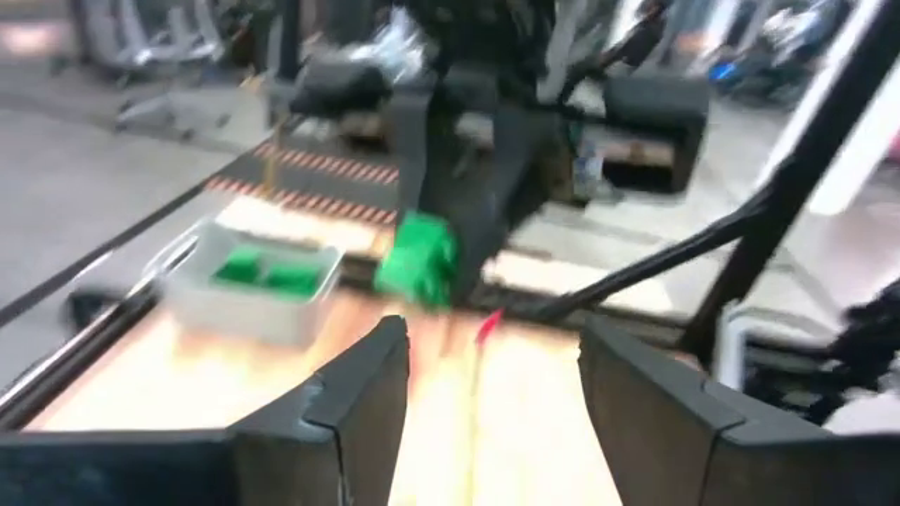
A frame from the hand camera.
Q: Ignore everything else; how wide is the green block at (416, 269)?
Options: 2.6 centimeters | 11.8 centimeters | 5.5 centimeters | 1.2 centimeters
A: 2.6 centimeters
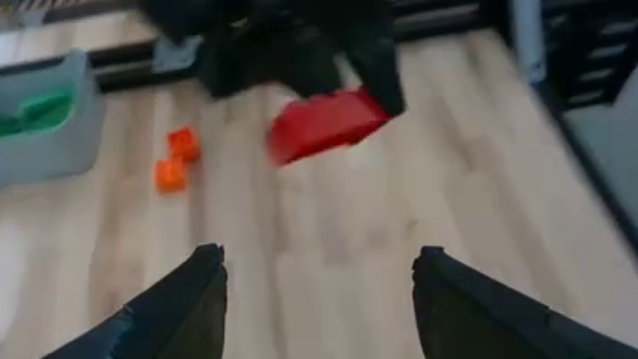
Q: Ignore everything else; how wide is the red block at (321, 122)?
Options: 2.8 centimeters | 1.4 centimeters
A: 2.8 centimeters
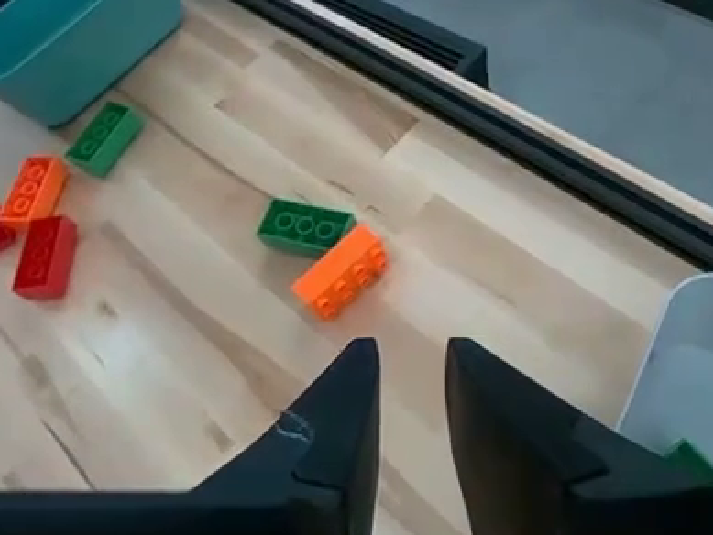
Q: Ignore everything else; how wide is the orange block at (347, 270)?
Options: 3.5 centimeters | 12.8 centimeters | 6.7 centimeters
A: 3.5 centimeters
